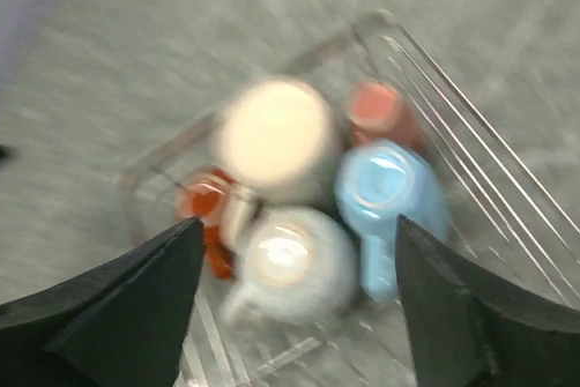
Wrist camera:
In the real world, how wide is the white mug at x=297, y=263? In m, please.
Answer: 0.10m
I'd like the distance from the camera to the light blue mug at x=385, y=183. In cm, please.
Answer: 33cm
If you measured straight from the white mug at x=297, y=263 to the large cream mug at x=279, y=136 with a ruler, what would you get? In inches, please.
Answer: 4in
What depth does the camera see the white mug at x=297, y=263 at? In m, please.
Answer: 0.35m
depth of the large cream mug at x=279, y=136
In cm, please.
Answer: 38cm
